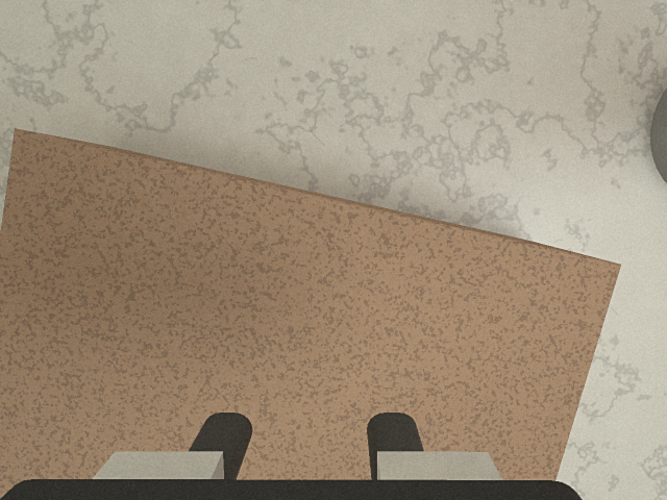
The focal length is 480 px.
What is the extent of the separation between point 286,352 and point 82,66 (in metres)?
0.20

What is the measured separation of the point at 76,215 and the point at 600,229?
289 mm

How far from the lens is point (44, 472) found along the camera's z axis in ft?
0.68

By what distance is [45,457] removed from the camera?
8.11 inches

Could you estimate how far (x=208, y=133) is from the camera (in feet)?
0.91

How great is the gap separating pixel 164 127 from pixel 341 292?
15.4 cm

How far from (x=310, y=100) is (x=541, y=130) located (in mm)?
139

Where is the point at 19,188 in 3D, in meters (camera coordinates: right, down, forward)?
(-0.125, -0.025, 0.190)

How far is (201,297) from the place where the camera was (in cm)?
19.9

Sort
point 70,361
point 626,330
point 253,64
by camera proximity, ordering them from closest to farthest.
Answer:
1. point 70,361
2. point 253,64
3. point 626,330

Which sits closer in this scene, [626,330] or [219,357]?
[219,357]

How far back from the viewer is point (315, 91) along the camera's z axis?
0.909ft

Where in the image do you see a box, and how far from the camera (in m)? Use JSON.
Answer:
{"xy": [272, 322], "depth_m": 0.202}

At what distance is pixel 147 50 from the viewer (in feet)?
0.89

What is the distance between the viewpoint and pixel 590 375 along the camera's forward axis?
12.16 inches

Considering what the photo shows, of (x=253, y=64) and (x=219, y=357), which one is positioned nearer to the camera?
(x=219, y=357)

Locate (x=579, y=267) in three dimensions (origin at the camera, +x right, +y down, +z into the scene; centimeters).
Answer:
(10.6, 0.7, 20.5)

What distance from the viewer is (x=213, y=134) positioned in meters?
0.28
